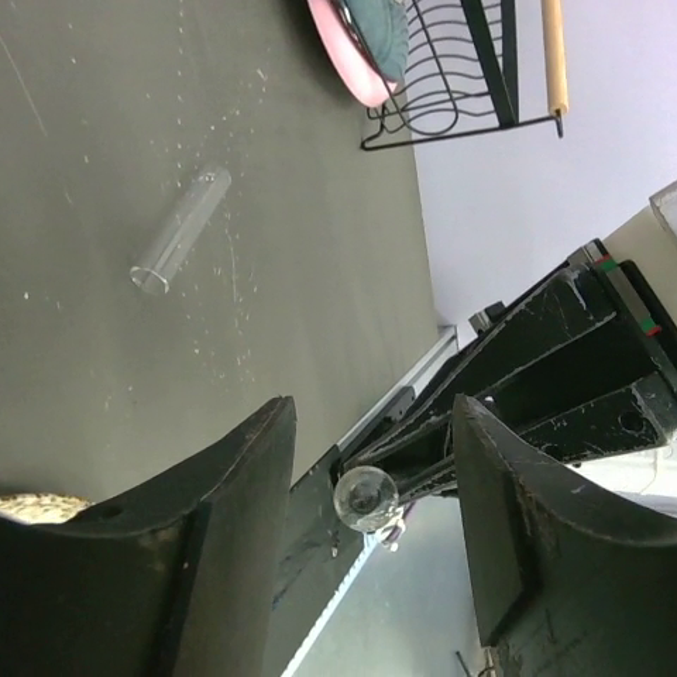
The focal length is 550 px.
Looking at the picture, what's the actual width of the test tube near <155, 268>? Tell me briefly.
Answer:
Just about 0.9in.
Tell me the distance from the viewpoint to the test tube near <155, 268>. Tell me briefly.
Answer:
12.4in, roughly.
